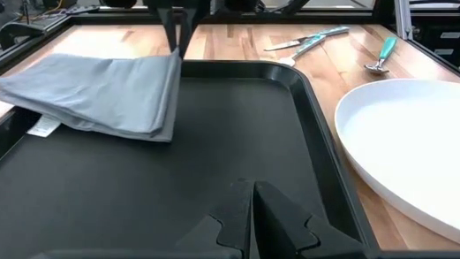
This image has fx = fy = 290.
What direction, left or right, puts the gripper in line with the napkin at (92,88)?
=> left
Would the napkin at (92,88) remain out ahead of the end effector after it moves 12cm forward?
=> Yes
